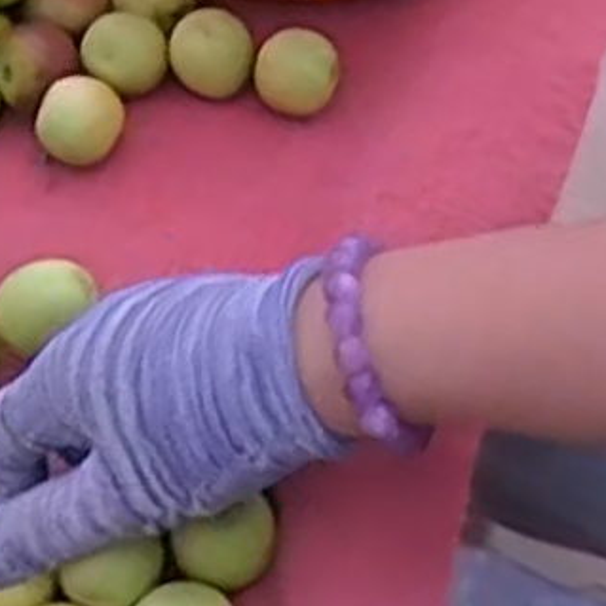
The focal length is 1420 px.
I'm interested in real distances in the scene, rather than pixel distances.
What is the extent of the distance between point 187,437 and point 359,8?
241mm

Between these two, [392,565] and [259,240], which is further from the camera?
[259,240]

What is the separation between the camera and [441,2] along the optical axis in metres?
0.565

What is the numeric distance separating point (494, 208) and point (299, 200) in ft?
0.262

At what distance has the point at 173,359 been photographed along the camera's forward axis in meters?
0.403

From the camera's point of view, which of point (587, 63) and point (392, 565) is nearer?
point (392, 565)

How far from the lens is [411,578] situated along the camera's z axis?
1.441 ft

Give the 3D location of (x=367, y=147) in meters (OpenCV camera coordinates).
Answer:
(0.025, -0.059, 0.536)

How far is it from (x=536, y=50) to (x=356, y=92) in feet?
0.239

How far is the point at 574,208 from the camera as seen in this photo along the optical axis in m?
0.991

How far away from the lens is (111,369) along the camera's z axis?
1.343 ft

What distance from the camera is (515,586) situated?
1.930ft

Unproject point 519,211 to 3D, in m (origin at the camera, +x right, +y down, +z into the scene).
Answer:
(0.076, -0.032, 0.497)

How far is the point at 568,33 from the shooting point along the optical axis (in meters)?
0.532

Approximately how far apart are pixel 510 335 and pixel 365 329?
0.126 ft

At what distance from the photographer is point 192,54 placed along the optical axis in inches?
21.84

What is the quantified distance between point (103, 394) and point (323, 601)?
0.094 m

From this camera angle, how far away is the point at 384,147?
1.738 feet

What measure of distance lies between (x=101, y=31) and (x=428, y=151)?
142 millimetres

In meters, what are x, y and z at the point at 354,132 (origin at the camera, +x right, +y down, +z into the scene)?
(0.020, -0.066, 0.544)
